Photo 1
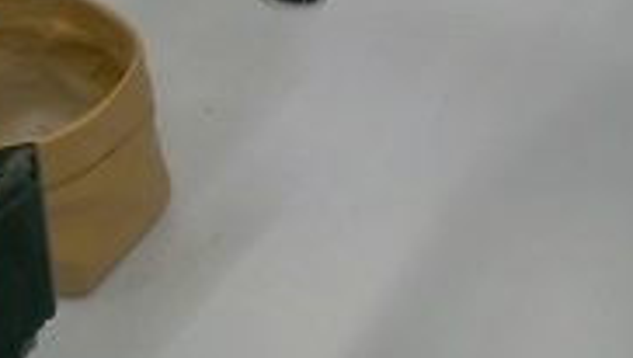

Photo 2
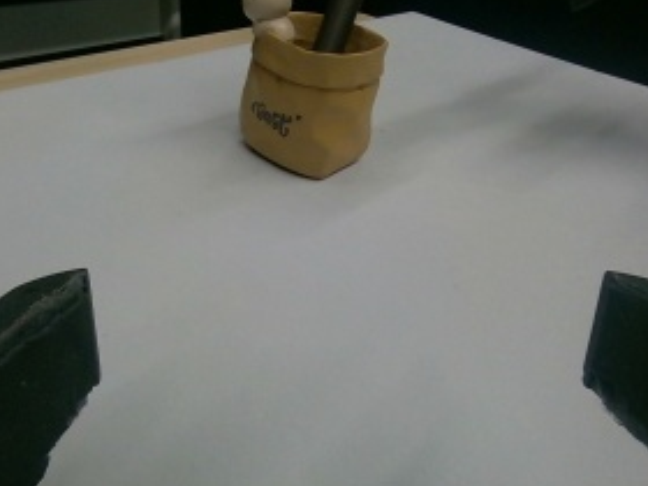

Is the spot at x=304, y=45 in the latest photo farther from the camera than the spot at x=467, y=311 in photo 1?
Yes
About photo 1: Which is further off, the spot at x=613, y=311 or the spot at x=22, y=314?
The spot at x=613, y=311
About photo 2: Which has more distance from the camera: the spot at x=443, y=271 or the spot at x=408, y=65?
The spot at x=408, y=65
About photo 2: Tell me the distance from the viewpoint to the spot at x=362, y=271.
About 0.25 metres
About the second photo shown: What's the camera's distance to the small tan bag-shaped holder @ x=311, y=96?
About 0.28 metres
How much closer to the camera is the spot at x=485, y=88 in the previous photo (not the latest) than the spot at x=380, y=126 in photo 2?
0.06 metres
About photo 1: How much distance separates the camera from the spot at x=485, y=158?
About 0.30 metres
